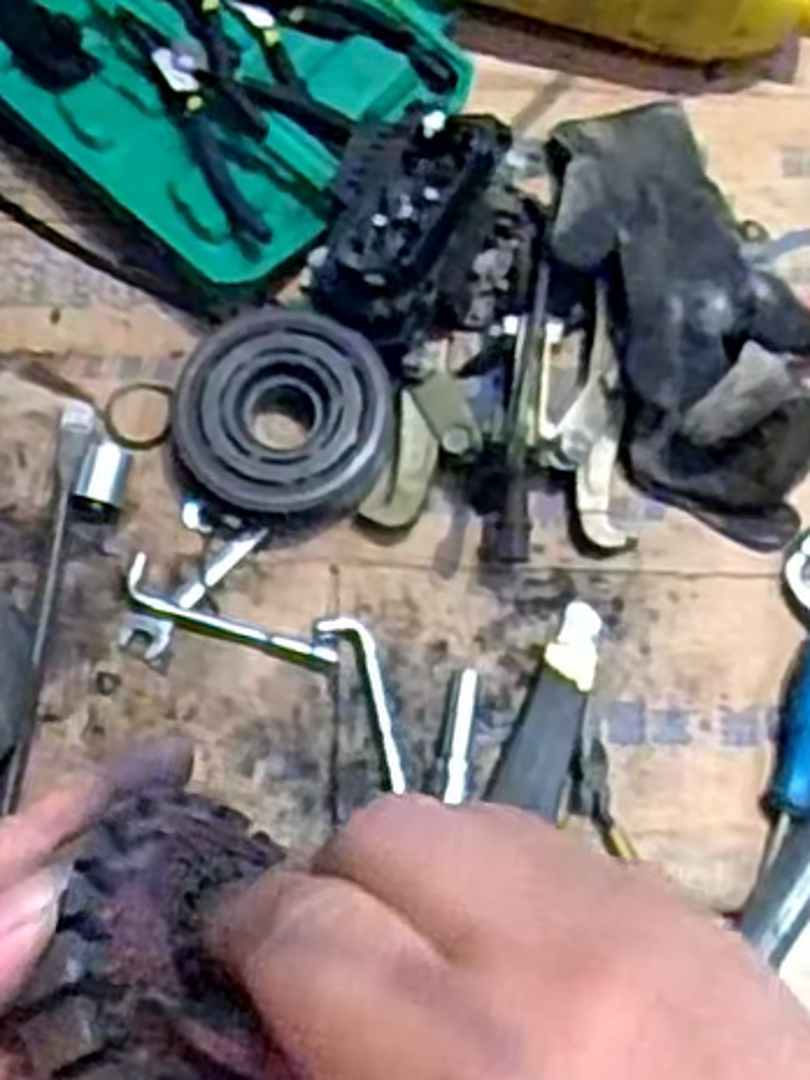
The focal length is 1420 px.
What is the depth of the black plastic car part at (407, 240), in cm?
75.1
